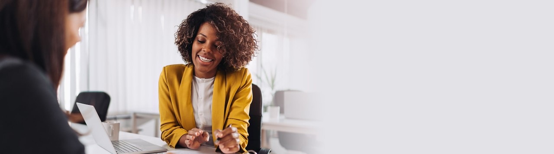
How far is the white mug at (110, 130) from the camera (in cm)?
147.0
